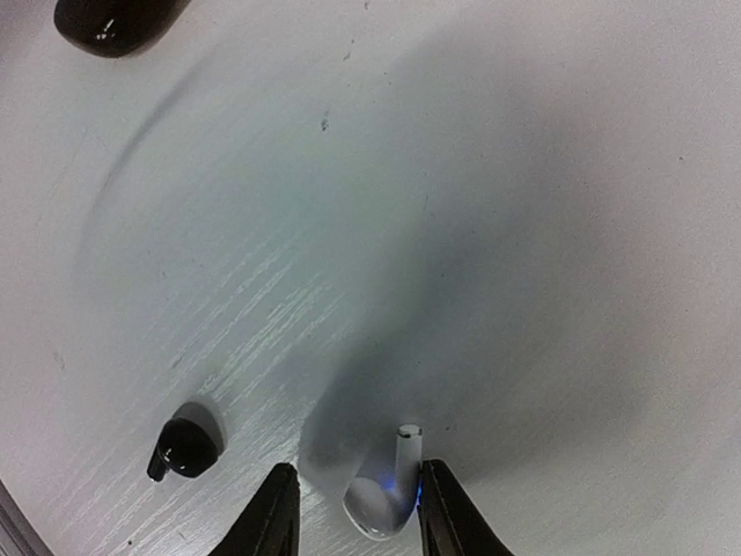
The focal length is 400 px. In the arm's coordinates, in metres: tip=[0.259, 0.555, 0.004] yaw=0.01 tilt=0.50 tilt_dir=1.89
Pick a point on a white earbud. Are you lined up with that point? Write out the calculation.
White earbud: at (380, 503)
Where the gripper would land: (360, 481)
Error right in the picture ≈ 0.006 m
Error up in the picture ≈ -0.004 m
Picture right, in the arm's axes = (cos(yaw), sin(yaw)) = (cos(0.01), sin(0.01)) = (1.000, 0.010)
Picture up, in the arm's axes = (-sin(yaw), cos(yaw)) = (-0.010, 1.000)
Move = error right · picture right + error up · picture up = 0.006 · (1.000, 0.010) + (-0.004) · (-0.010, 1.000) = (0.006, -0.004) m
Goal = tip + move = (0.259, 0.555) + (0.006, -0.004) = (0.265, 0.551) m
Distance to move = √(0.006² + (-0.004)²) = 0.007 m
Lined up (within 0.02 m)? 0.007 < 0.02, so yes
